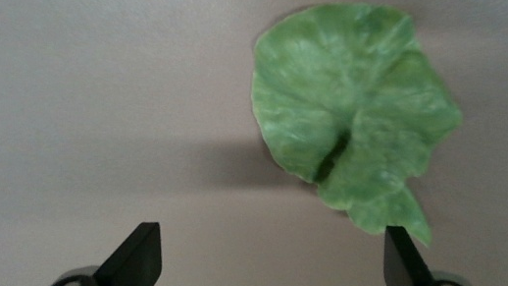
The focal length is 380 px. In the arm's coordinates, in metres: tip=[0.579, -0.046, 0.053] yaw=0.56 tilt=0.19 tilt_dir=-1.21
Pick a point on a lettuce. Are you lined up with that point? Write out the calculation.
Lettuce: at (348, 111)
Going straight down, the gripper lands at: (283, 177)
Error right in the image ~ 0.037 m
Error up in the image ~ 0.043 m
Image right, in the arm's axes = (cos(yaw), sin(yaw)) = (cos(0.56), sin(0.56)) = (0.847, 0.531)
Image up, in the arm's axes = (-sin(yaw), cos(yaw)) = (-0.531, 0.847)
Move = error right * image right + error up * image up = 0.037 * (0.847, 0.531) + 0.043 * (-0.531, 0.847) = (0.009, 0.056) m
New position = tip + move = (0.579, -0.046) + (0.009, 0.056) = (0.588, 0.010) m
Distance to move = sqrt(0.009**2 + 0.056**2) = 0.057 m
Lined up (within 0.02 m)? 0.057 >= 0.02, so no
